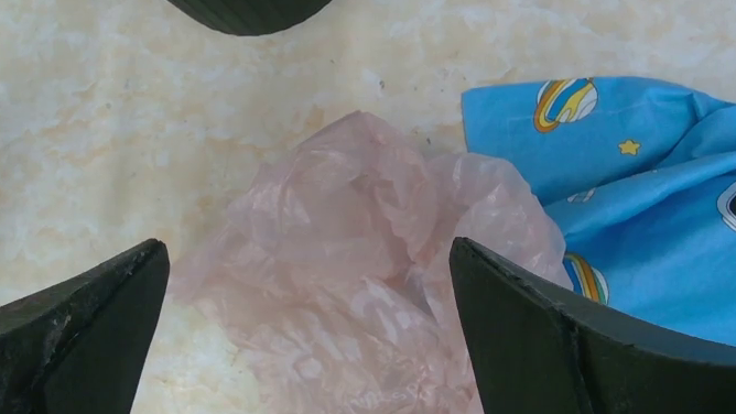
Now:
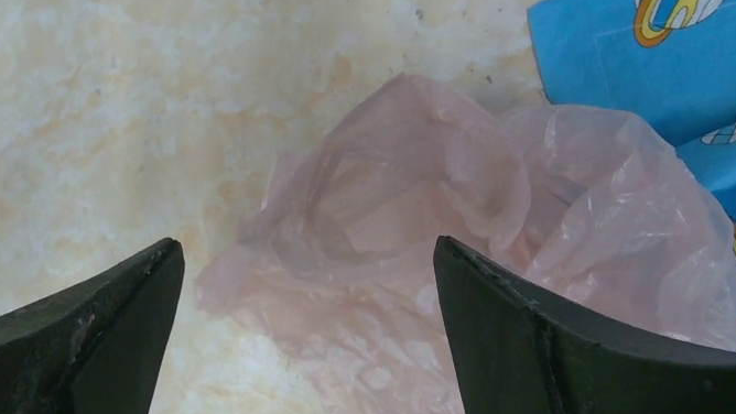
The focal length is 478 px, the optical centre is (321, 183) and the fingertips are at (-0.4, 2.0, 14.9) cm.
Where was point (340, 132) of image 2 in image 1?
[309, 141]
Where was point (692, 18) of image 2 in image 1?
[573, 117]
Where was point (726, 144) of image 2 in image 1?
[580, 203]
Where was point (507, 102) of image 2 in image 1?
[436, 154]
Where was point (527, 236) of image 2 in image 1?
[432, 243]
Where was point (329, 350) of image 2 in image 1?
[274, 339]
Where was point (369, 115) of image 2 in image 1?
[332, 131]
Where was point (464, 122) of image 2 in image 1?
[394, 145]
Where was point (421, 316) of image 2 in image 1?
[353, 318]
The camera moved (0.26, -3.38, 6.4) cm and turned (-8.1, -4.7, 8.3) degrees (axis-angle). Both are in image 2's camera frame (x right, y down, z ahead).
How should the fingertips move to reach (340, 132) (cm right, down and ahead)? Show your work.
Match in image 1: (309, 141)
Lens distortion: small
With the camera's turn undone = (309, 141) rotated by (8.1, 4.7, -8.3) degrees = (337, 71)
Disparity in y = 71 - 132 = -61 px
Pixels from centre = 71 - 183 = -112 px
Depth = (focal length * move down - pixels from centre * move ahead) / disparity = (478 * (-3.38) - (-112) * 6.4) / (-61) = (-1615.64 - (-716.8)) / (-61) = -898.84 / (-61) = 14.7 cm
Right of the camera = (x - centre x) * depth / focal length = (340 - 321) * 14.7 / 478 = 0.6 cm
Down from the camera = (y - centre y) * depth / focal length = (132 - 183) * 14.7 / 478 = -1.6 cm
Offset = (right, down, depth) - fingertips = (0.6, -1.6, 14.7) - (-0.4, 2.0, 14.9) = (1.0, -3.6, -0.2) cm
Between the fingers? no
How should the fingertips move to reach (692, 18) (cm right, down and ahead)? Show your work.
Match in image 1: (573, 117)
Lens distortion: small
With the camera's turn undone = (573, 117) rotated by (8.1, 4.7, -8.3) degrees = (617, -1)
Disparity in x = 617 - 692 = -75 px
Pixels from centre = 617 - 321 = 296 px
Depth = (focal length * move right - pixels from centre * move ahead) / disparity = (478 * 0.26 - 296 * 6.4) / (-75) = (124.28 - 1894.4) / (-75) = -1770.12 / (-75) = 23.6 cm
Right of the camera ~ 18.6 cm
Down from the camera ~ -8.3 cm
Offset = (right, down, depth) - fingertips = (18.6, -8.3, 23.6) - (-0.4, 2.0, 14.9) = (19.0, -10.3, 8.7) cm
Between the fingers? no
